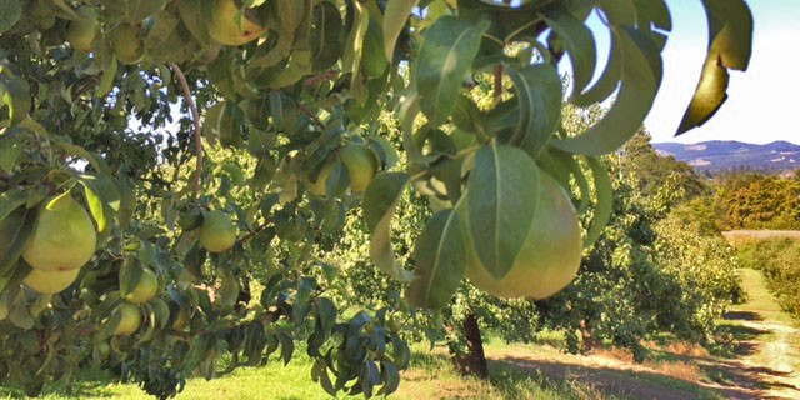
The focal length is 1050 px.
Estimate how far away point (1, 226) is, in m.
1.092
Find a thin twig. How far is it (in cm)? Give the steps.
Position in the image: (196, 129)
Edge pixels: (176, 64), (196, 199)
Size in the image = √((196 − 176)² + (199 − 64)²) = 136 px
Real size ≈ 17.9 cm
Depth = focal length × real size ÷ size in the image = 1050 × 17.9 ÷ 136 = 138.2 cm
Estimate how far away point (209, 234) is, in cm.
132.1
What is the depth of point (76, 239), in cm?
110.2
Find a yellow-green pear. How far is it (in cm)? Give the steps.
Position in the image: (60, 236)
Edge pixels: (45, 270), (76, 201)
Size in the image = √((76 − 45)² + (270 − 201)²) = 76 px
Real size ≈ 7.9 cm
Depth = focal length × real size ÷ size in the image = 1050 × 7.9 ÷ 76 = 109.1 cm
